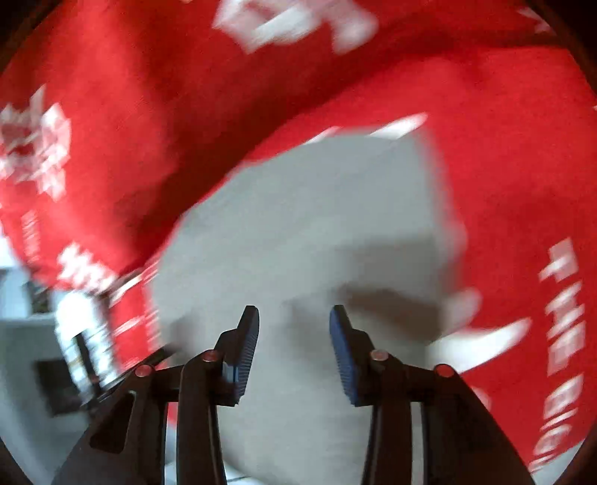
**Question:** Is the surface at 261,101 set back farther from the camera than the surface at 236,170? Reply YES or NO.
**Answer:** NO

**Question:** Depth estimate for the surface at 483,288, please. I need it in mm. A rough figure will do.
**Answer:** 120mm

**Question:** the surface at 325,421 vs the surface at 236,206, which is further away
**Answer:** the surface at 236,206

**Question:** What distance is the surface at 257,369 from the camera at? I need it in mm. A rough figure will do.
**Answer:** 220mm

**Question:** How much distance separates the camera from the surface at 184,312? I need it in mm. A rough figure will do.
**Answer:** 307mm

